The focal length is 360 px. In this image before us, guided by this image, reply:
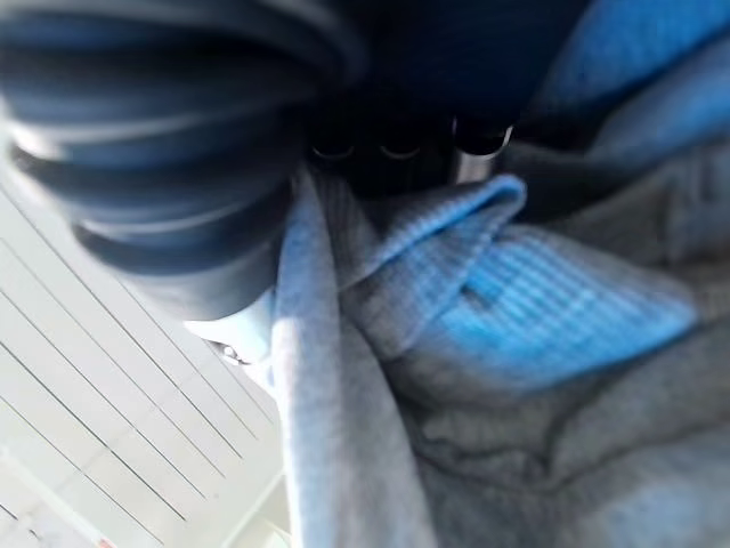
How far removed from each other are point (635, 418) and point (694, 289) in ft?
0.12

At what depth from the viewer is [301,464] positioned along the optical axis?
3.15 inches

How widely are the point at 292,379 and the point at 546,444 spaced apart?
7.3cm

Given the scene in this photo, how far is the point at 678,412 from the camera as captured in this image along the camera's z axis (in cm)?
9.0

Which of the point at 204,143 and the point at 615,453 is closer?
the point at 204,143

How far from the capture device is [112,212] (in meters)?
0.06

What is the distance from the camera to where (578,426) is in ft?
0.32

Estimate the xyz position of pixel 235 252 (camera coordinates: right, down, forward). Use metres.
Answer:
(-0.025, -0.008, 0.079)

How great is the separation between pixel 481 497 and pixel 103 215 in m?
0.11

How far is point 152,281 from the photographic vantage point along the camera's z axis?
0.08m

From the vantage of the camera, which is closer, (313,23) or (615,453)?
(313,23)

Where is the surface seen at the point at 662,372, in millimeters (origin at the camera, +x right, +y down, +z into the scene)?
(81, 21, 92)

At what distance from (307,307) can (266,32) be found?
0.05 meters

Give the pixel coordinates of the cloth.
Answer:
(491, 297)

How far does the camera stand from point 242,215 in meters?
0.08

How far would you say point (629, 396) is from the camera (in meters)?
0.09

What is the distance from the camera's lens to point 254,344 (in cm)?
9.6
